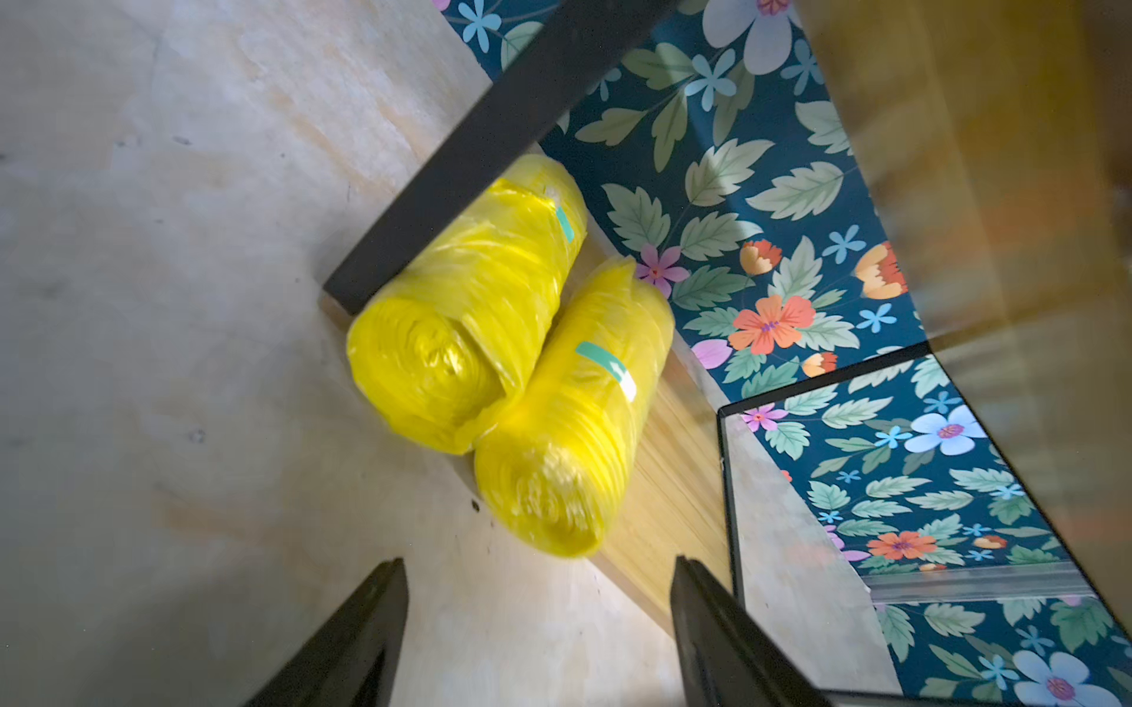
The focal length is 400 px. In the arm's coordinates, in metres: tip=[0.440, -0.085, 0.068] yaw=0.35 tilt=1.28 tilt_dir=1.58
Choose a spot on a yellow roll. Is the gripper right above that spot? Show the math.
Yellow roll: at (556, 452)
Where the gripper would land: (422, 603)
Offset right in the picture ~ 0.004 m
Offset up in the picture ~ 0.032 m
Picture right, in the arm's axes = (cos(yaw), sin(yaw)) = (cos(0.35), sin(0.35)) = (0.939, 0.343)
Picture up, in the arm's axes = (-sin(yaw), cos(yaw)) = (-0.343, 0.939)
Move = offset right * picture right + offset up * picture up = 0.004 * (0.939, 0.343) + 0.032 * (-0.343, 0.939) = (-0.007, 0.031) m
Target = tip + move = (0.440, -0.085) + (-0.007, 0.031) = (0.433, -0.054) m
Distance to move = sqrt((-0.007)**2 + 0.031**2) = 0.032 m
Lined up (within 0.02 m)? 0.032 >= 0.02, so no
